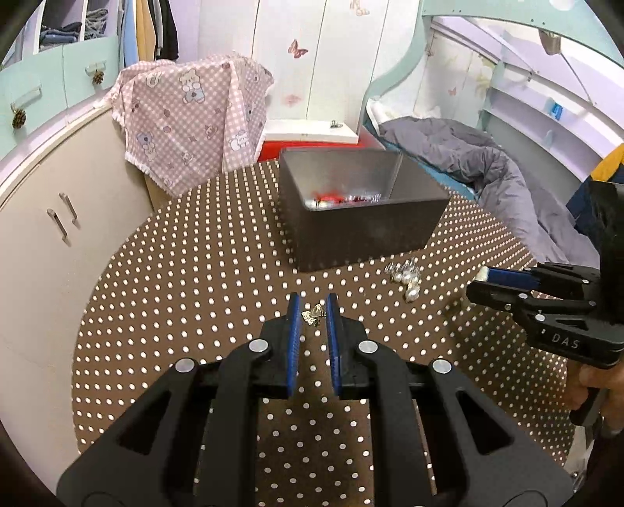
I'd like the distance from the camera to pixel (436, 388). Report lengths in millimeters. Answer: roughly 54 mm
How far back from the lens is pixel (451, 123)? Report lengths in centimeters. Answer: roughly 125.9 cm
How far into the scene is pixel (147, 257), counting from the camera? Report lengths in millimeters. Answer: roughly 186 mm
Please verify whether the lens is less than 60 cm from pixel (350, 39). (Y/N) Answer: N
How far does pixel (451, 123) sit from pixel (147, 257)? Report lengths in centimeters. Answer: roughly 170.3 cm
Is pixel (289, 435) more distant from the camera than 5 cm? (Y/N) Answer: Y
